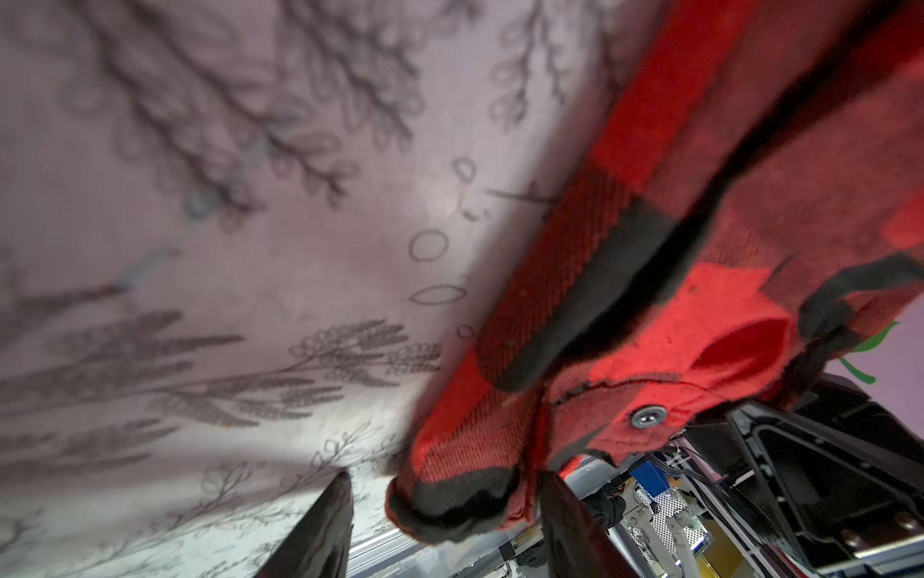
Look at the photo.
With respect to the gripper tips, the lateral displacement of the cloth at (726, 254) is 0.056 meters to the right.
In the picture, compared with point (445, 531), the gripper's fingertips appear higher.
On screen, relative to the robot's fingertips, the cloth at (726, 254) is higher.
